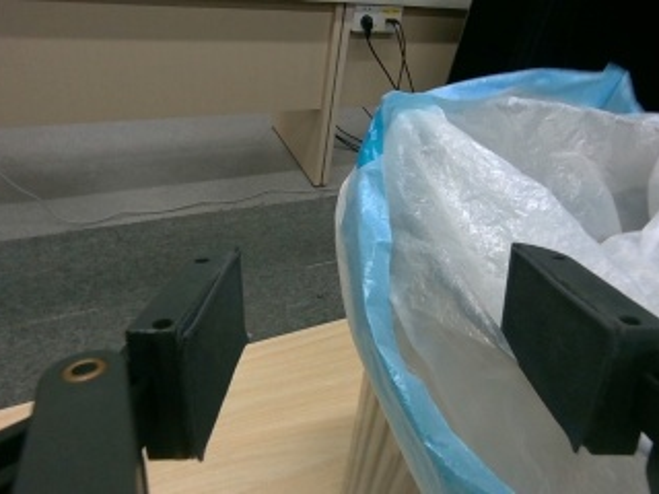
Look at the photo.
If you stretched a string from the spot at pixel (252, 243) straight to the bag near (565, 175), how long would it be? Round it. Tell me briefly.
Around 129 cm.

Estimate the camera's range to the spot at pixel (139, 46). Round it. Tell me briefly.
Close to 122 cm.

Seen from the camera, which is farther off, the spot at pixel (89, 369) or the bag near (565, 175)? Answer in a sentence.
The bag near (565, 175) is further away.

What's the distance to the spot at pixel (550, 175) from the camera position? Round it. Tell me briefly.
About 23 cm.

